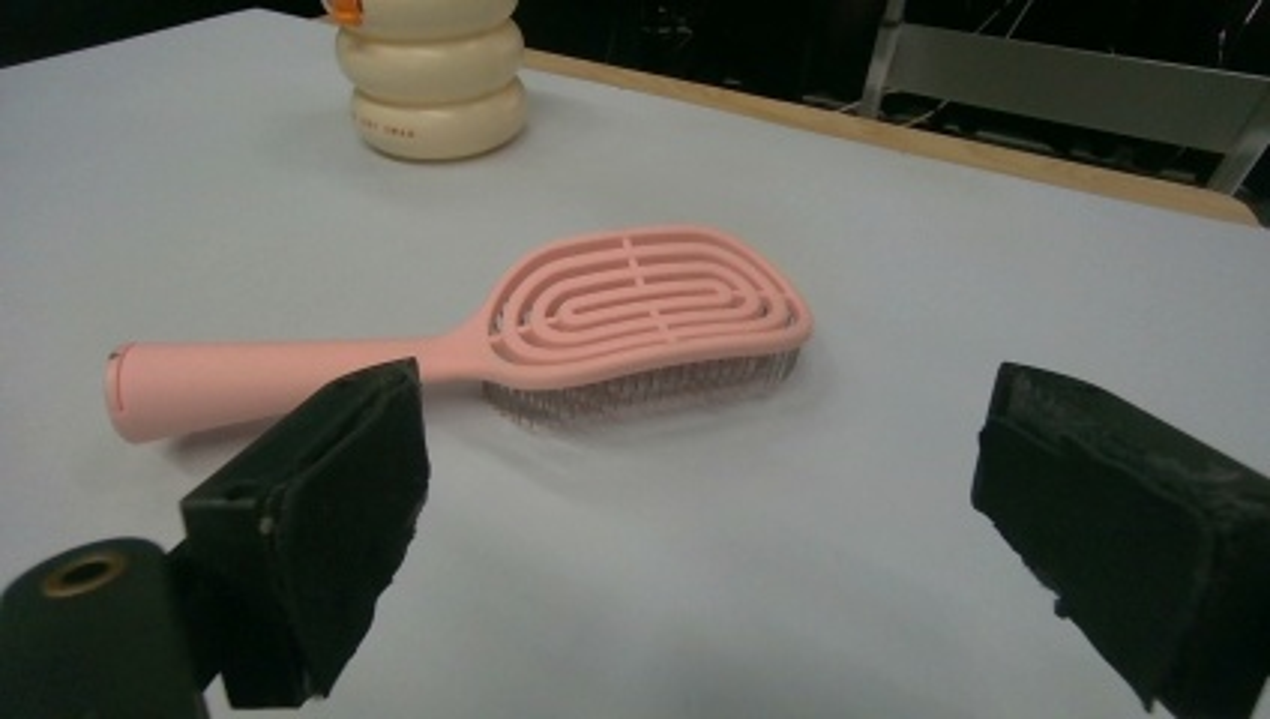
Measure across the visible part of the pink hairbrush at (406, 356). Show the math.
Real size ≈ 21.4 cm
Edges: (108, 408), (793, 290)
Size in pixels = sqrt((793 - 108)^2 + (408 - 290)^2) = 695 px
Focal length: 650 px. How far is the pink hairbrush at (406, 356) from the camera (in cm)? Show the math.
Distance from the camera = focal length * real size / size in pixels = 650 * 21.4 / 695 = 20.0 cm
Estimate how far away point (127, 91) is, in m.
0.44
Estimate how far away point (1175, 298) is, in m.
0.29
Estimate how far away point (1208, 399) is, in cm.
23.7
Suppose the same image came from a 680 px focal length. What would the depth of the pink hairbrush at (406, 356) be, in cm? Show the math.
Distance from the camera = focal length * real size / size in pixels = 680 * 21.4 / 695 = 20.9 cm
